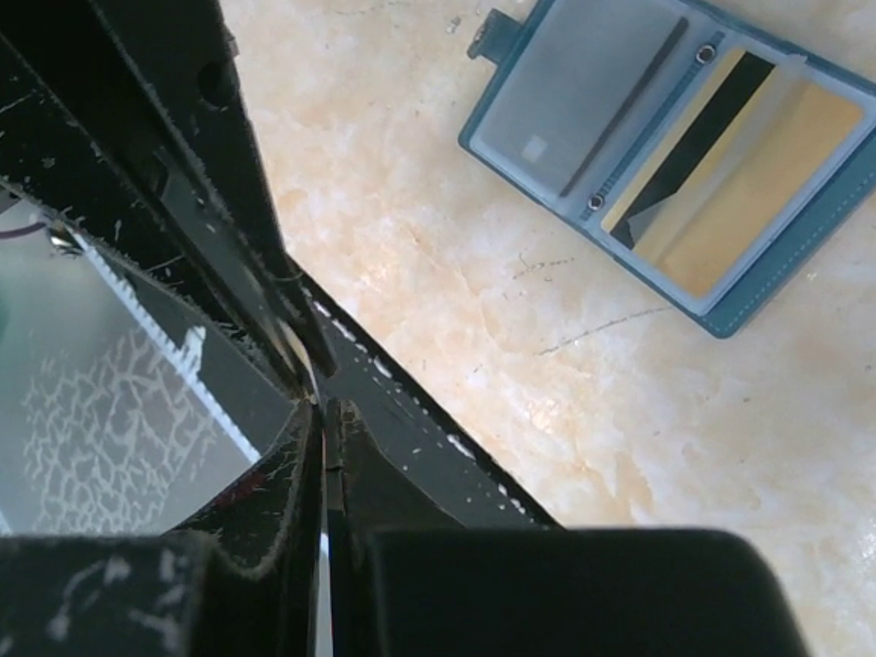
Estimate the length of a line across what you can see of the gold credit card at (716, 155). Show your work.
Physical span ≈ 5.4 cm
Edge pixels: (673, 123), (784, 207)
Span in the image = √((784 - 673)² + (207 - 123)²) = 139 px
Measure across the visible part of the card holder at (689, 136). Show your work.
Physical span ≈ 15.3 cm
Edge pixels: (535, 9), (830, 229)
Span in the image = √((830 - 535)² + (229 - 9)²) = 368 px
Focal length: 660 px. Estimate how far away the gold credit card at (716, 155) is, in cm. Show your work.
Depth = focal length × physical span / span in the image = 660 × 5.4 / 139 = 25.6 cm
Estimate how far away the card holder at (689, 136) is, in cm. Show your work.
Depth = focal length × physical span / span in the image = 660 × 15.3 / 368 = 27.4 cm
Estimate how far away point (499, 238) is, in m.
0.333
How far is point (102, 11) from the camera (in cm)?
10.3
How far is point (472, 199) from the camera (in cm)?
34.0
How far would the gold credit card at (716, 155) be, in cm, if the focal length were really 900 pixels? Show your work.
Depth = focal length × physical span / span in the image = 900 × 5.4 / 139 = 35.0 cm
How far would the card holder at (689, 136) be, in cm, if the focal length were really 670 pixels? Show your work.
Depth = focal length × physical span / span in the image = 670 × 15.3 / 368 = 27.9 cm
